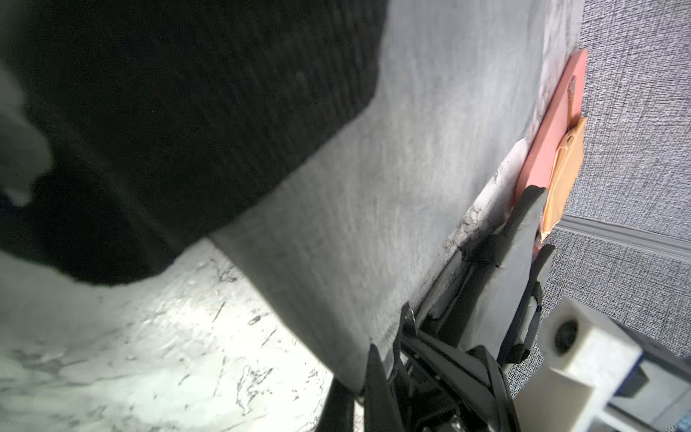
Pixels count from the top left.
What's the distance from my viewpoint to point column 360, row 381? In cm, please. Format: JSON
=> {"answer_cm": 7.6}
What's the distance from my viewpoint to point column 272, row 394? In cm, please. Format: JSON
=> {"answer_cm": 14.6}
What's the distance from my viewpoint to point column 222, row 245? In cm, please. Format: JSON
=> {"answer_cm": 10.0}
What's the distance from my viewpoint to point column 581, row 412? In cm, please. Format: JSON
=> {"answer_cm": 12.1}
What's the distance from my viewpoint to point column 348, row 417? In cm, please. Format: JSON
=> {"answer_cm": 6.2}
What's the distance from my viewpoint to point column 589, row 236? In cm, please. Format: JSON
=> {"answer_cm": 77.3}
